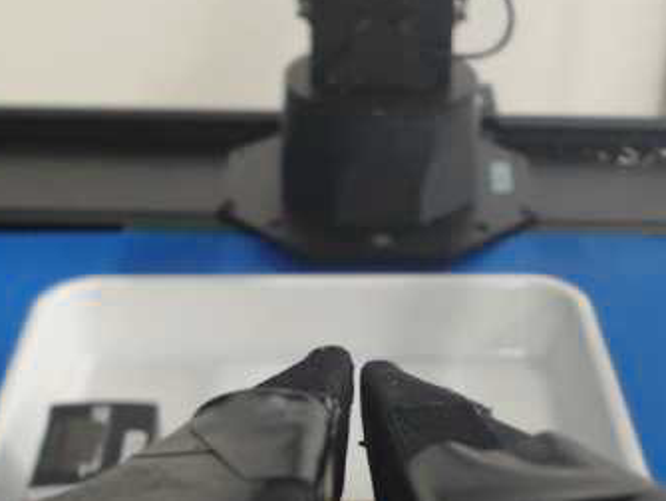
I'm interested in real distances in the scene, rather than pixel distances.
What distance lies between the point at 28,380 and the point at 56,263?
0.167 meters

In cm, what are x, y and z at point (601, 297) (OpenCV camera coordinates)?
(14.9, 2.6, 69.9)

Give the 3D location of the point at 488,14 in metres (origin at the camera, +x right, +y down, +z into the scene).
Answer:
(0.153, -0.233, 1.262)

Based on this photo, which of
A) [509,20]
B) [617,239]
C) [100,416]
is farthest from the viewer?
[509,20]

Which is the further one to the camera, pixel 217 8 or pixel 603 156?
pixel 217 8

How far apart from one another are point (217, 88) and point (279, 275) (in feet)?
2.248

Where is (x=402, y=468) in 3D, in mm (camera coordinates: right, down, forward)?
(5, 15, 89)

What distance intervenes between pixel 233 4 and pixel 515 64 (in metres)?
0.299

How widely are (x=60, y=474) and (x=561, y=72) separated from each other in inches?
37.48

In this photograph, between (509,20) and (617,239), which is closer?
(617,239)

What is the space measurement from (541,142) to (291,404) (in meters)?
0.797

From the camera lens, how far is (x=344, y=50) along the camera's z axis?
0.678 meters

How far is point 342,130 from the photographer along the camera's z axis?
2.261 ft

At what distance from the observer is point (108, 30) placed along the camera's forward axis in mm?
1315

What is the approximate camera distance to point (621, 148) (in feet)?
2.881

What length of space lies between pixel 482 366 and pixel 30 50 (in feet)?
2.741

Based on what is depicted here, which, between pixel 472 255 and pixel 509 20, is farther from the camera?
pixel 509 20

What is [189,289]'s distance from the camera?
61.8 centimetres

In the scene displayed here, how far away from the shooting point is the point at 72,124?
87.7 cm

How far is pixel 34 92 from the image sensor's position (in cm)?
134.7

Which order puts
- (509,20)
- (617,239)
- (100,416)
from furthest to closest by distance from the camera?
(509,20)
(617,239)
(100,416)

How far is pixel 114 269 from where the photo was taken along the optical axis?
0.710 metres

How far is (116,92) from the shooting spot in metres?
1.347
